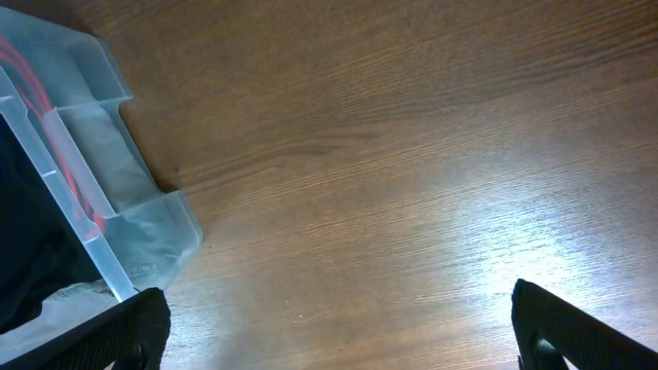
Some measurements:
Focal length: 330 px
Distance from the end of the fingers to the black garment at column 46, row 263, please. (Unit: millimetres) About 349 millimetres
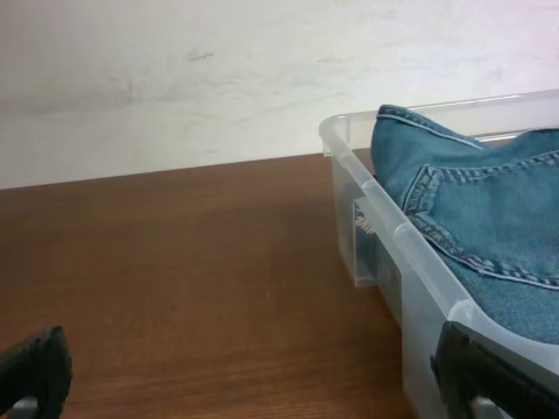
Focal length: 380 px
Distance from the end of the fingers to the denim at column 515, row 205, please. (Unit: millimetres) About 246 millimetres
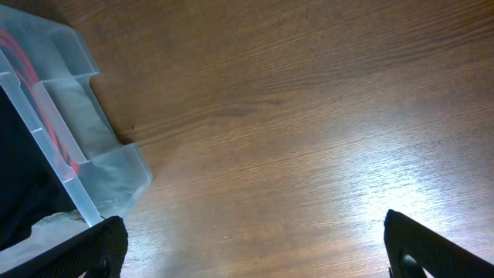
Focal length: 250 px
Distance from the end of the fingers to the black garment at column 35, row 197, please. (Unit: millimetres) About 345 millimetres
